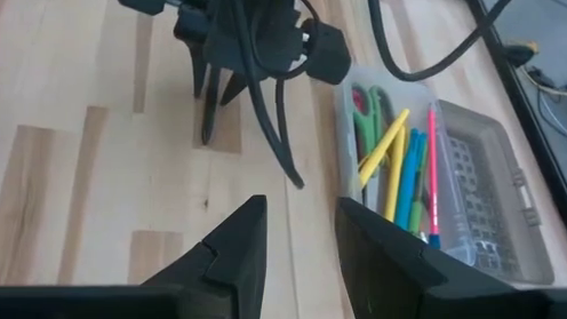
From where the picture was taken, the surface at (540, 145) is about 589 mm away.
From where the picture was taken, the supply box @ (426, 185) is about 411 mm away.
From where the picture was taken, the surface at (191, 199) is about 303 mm away.
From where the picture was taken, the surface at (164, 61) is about 346 mm away.
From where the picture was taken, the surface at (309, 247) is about 335 mm away.
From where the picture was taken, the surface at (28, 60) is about 286 mm away.
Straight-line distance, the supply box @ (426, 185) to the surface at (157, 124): 287 mm.
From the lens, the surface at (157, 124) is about 316 mm away.
